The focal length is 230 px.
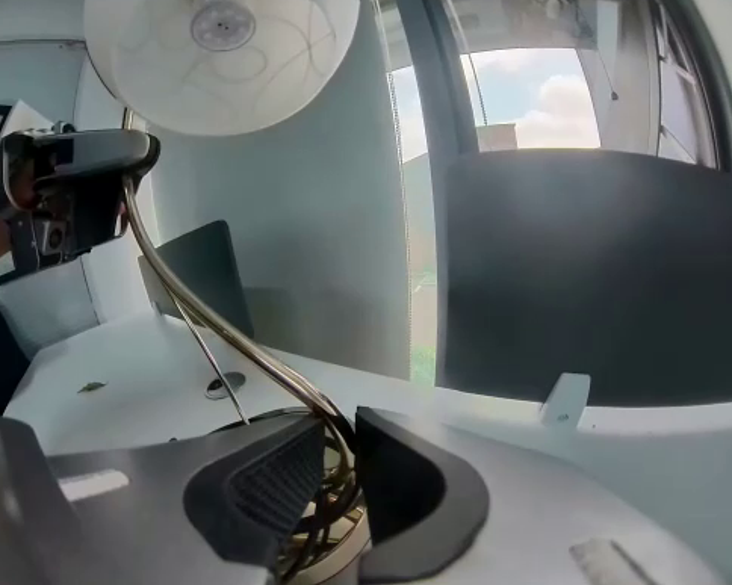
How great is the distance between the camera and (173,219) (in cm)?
63.0

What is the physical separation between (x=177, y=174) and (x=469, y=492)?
92.4 centimetres

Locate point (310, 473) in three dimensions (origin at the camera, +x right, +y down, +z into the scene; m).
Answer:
(-0.024, 0.081, 0.083)

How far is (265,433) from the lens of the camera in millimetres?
72

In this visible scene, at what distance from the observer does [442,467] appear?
2.21 inches

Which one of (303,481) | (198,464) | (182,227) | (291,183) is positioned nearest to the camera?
(198,464)

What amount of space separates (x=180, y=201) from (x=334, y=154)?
1.933ft

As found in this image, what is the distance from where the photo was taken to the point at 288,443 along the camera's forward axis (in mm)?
71

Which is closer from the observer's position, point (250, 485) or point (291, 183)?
point (250, 485)

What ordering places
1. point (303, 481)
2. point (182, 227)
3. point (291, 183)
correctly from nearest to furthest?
point (303, 481)
point (291, 183)
point (182, 227)

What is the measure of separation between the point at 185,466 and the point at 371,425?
2.69 inches

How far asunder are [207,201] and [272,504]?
0.693 m

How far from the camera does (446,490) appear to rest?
1.83 inches

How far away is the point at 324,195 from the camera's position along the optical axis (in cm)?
39.2

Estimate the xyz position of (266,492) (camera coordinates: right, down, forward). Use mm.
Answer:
(-33, 68, 58)

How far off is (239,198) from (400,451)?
579 mm

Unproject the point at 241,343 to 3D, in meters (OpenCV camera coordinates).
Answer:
(-0.056, 0.023, 0.093)

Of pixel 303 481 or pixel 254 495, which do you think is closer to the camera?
pixel 254 495

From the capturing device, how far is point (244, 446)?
0.200 ft

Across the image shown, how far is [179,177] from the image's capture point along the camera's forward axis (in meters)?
0.559

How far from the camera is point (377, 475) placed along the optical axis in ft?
0.269

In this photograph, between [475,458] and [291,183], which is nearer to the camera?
[475,458]
